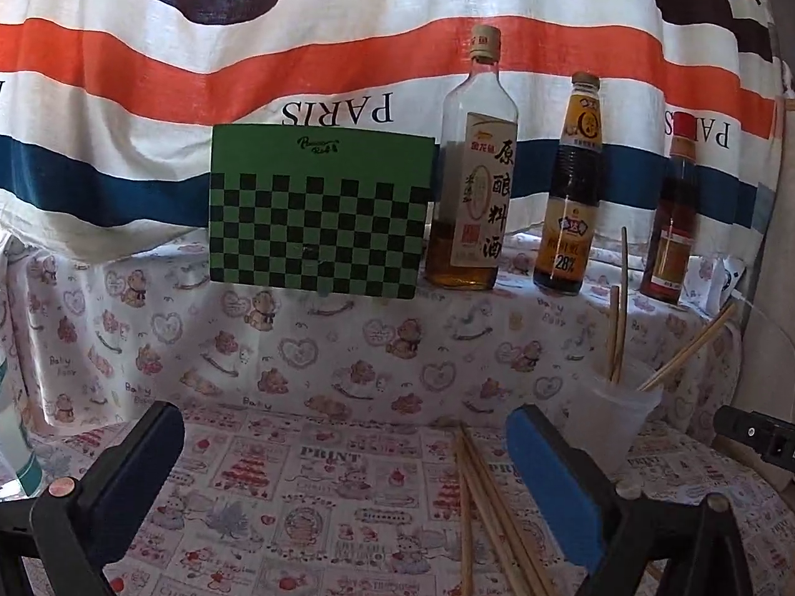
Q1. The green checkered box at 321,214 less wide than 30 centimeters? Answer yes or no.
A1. Yes.

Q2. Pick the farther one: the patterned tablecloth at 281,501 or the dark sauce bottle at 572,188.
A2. Probably the dark sauce bottle.

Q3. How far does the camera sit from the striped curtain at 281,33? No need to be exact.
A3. Close to 29 centimeters.

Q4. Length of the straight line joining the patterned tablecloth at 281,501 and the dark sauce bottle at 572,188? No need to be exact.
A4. It's about 40 centimeters.

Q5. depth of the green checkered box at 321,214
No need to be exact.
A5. Roughly 29 centimeters from the viewpoint.

